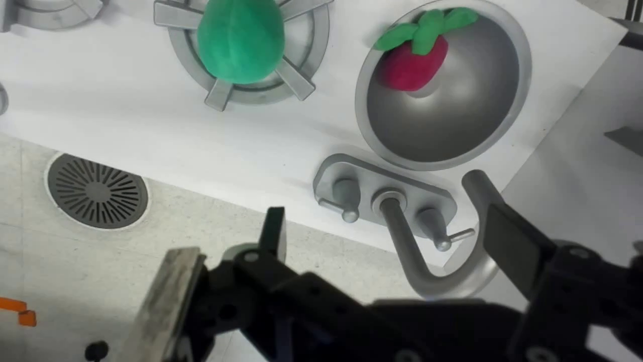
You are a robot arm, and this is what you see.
### For this image, determine the depth of the grey sink at <525, 75>.
around 339mm

### Going by depth from the camera, is the spout at <407, 247> the nearer one relative to the red toy fruit at <412, 67>?
yes

### Depth order question: does the spot at pixel <146, 279> come after the spot at pixel <122, 66> going away from the camera?
yes

### With the spot at pixel <596, 179> as zero, what's the depth of the spot at pixel <316, 208>?
around 115mm

### camera to the spot at pixel <614, 342> distance pls
around 247mm

